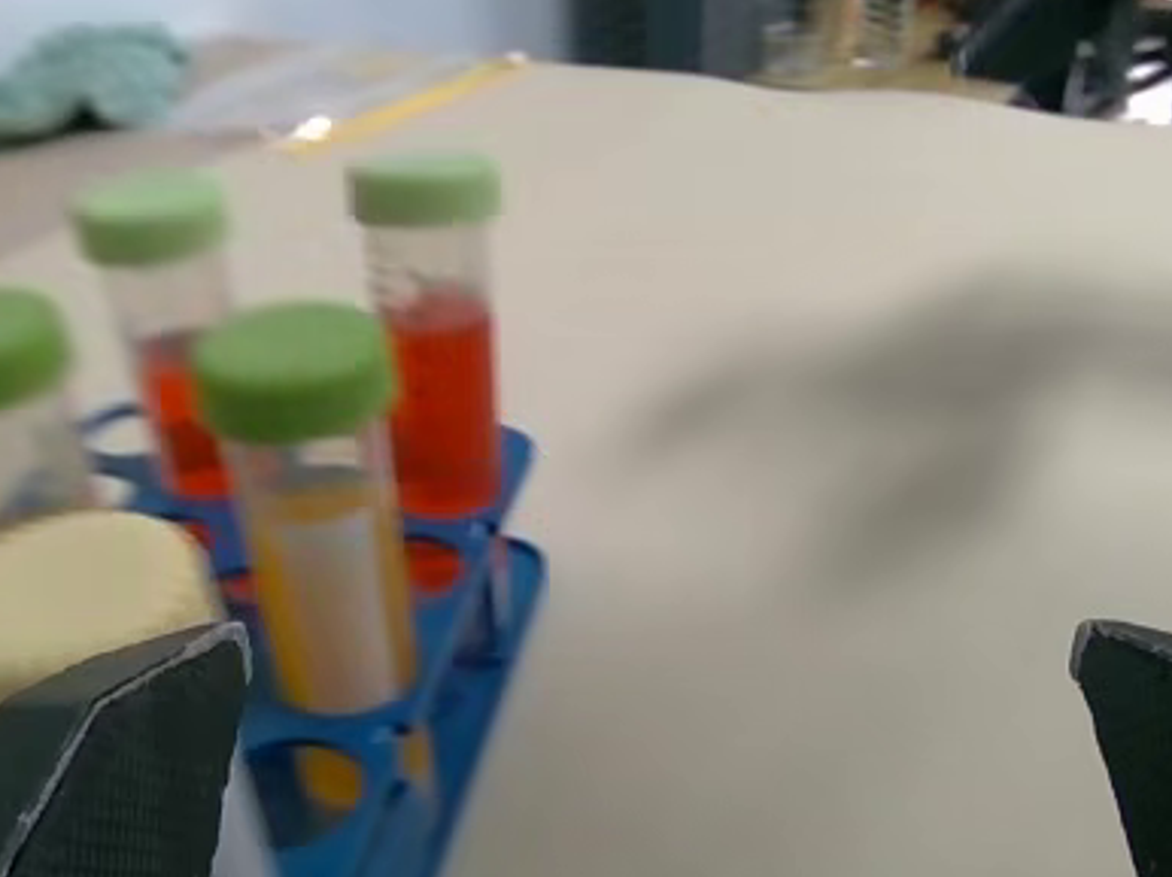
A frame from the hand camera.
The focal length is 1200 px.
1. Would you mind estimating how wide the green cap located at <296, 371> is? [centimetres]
3.0 cm
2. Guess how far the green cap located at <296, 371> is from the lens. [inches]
7.3 in
